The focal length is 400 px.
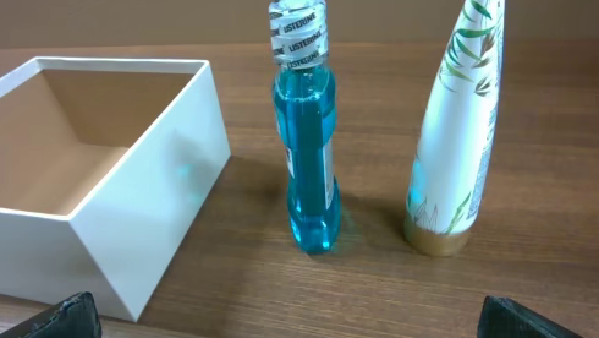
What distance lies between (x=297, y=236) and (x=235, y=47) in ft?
1.34

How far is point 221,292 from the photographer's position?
0.934 feet

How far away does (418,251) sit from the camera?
0.976 ft

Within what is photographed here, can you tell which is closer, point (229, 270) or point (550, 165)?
point (229, 270)

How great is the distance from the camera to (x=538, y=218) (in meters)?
0.31

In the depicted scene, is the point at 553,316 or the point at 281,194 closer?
the point at 553,316

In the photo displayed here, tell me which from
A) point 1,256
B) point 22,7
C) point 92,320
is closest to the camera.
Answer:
point 92,320

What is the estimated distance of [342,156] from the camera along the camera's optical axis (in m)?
0.39

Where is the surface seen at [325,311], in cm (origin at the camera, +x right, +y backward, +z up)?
(1.8, -26.7, -9.6)

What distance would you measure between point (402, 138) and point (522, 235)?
0.484 feet

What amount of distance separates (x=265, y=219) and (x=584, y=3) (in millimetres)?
511

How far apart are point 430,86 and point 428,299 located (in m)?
0.29

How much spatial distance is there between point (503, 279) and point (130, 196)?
0.26 meters

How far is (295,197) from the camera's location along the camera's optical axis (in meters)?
0.28

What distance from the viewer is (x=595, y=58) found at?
1.642ft

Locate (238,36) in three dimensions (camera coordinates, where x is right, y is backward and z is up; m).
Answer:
(-0.095, -0.620, 0.208)

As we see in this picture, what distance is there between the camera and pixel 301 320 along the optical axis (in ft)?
0.86

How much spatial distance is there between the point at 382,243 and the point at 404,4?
1.263ft

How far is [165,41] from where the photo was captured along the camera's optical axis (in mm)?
645

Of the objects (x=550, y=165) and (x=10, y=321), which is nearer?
(x=10, y=321)

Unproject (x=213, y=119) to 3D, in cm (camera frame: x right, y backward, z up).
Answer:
(-7.7, -35.4, 4.4)

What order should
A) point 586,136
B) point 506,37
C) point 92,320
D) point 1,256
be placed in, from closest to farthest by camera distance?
1. point 92,320
2. point 1,256
3. point 586,136
4. point 506,37

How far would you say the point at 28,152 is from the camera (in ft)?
1.20
